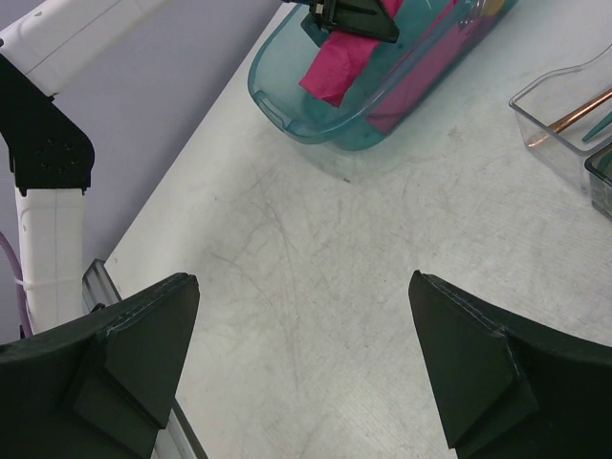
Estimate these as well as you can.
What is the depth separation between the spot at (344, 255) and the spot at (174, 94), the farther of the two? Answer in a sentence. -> The range offset of the spot at (174, 94) beyond the spot at (344, 255) is 29.0 centimeters.
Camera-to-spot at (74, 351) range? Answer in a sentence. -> The photo places the spot at (74, 351) at a depth of 7.1 centimeters.
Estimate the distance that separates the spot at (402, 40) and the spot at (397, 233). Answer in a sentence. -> Going straight from the spot at (402, 40) to the spot at (397, 233) covers 27.7 centimeters.
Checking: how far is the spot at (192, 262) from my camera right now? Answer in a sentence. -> In this image, the depth of the spot at (192, 262) is roughly 56.2 centimeters.
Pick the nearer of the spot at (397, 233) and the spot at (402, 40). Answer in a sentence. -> Looking at the spot at (397, 233) and the spot at (402, 40), the camera sits closer to the spot at (397, 233).
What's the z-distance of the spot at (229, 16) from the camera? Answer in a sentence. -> The spot at (229, 16) sits 70.4 centimeters from the camera.
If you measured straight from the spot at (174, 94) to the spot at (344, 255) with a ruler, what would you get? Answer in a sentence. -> The spot at (174, 94) and the spot at (344, 255) are 49.7 centimeters apart.
